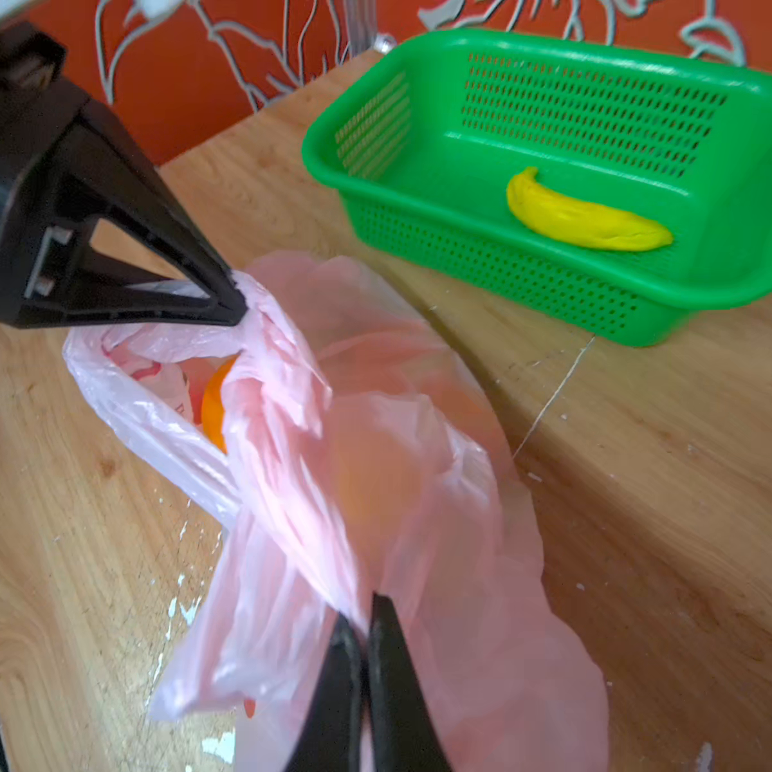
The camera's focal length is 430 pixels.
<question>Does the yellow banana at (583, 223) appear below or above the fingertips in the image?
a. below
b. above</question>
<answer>b</answer>
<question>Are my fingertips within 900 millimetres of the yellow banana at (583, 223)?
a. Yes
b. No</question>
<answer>a</answer>
